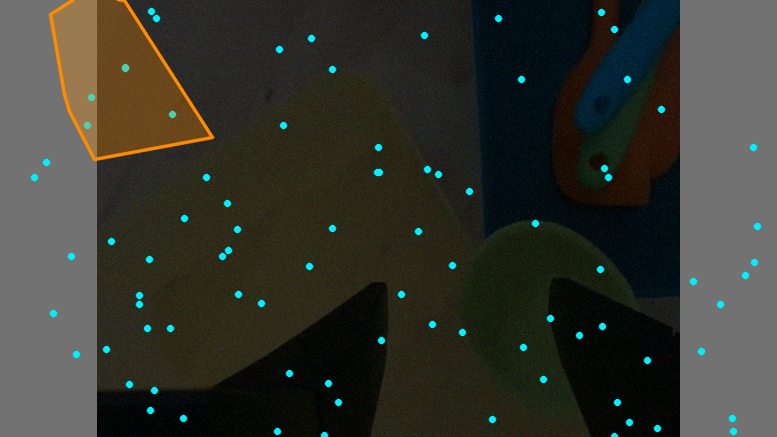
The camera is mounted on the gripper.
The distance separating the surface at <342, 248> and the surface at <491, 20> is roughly 12.5 centimetres.
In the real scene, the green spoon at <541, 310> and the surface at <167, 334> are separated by 19.5 centimetres, point to point.
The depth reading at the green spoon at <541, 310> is 11.6 centimetres.
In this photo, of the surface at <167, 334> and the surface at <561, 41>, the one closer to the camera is the surface at <561, 41>.
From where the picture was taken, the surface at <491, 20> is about 18.8 centimetres away.
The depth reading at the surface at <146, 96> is 23.4 centimetres.
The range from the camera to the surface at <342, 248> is 20.4 centimetres.
